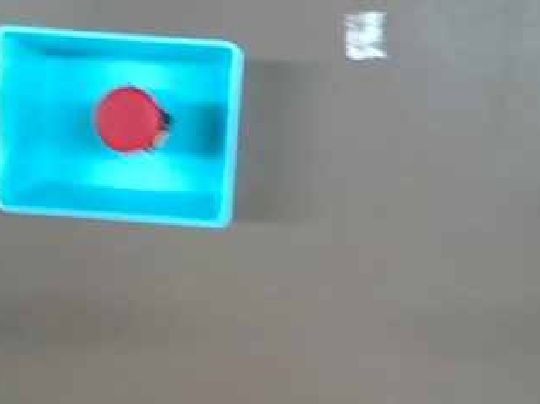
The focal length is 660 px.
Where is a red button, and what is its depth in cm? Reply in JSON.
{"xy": [126, 120], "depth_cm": 38.0}
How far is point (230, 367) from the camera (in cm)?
49.7
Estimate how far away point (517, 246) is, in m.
0.471
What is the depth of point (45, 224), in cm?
47.7
